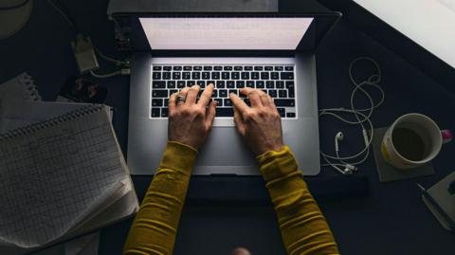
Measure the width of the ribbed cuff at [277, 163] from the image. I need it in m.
~0.064 m
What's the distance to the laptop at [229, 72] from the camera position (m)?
~1.277 m
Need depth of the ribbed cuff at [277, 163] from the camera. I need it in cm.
~120.5 cm
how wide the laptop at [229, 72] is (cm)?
~36.4 cm
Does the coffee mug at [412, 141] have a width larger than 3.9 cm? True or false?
True
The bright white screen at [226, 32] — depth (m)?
~1.200 m
